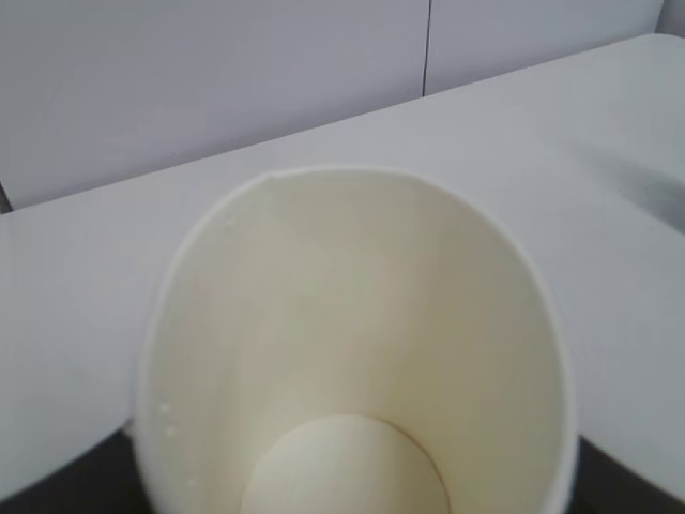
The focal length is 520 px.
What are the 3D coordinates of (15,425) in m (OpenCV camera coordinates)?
(-0.147, 0.083, 0.238)

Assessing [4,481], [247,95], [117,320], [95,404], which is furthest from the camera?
[247,95]

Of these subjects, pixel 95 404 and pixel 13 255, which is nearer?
pixel 95 404

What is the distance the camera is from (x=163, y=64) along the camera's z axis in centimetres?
38.9

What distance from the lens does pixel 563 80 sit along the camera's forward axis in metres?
0.558

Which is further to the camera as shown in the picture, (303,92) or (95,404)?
(303,92)

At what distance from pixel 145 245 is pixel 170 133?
11.8cm

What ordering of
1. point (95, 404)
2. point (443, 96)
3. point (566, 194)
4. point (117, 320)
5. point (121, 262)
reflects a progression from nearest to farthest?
point (95, 404) < point (117, 320) < point (121, 262) < point (566, 194) < point (443, 96)

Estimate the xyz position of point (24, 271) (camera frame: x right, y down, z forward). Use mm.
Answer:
(-194, 19, 323)

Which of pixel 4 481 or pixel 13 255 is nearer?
pixel 4 481

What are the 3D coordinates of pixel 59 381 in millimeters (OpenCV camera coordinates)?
(-137, 69, 257)

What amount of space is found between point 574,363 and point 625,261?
9.7cm

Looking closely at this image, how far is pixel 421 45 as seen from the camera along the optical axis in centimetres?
50.4

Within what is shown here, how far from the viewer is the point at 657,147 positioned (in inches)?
17.34

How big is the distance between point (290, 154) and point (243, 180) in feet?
0.173

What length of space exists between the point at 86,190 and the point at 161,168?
0.058m

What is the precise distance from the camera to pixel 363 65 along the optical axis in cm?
48.3

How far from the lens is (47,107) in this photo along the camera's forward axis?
1.195ft

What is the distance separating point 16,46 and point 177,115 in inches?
4.44

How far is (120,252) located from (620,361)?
29.4 centimetres

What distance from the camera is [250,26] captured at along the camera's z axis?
40.9 cm

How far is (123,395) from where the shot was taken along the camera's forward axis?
0.821 feet

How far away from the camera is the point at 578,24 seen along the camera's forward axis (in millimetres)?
610
